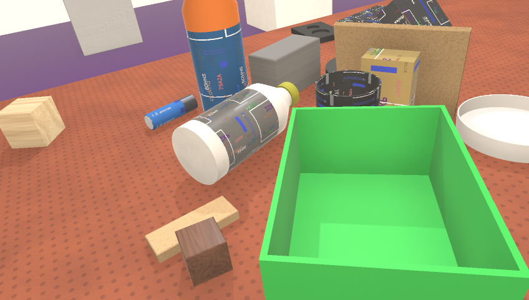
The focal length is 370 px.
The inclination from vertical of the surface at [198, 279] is 0°.
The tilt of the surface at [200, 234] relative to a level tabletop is 0°.
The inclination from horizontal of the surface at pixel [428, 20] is 48°.
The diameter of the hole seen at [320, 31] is 0.03 m.
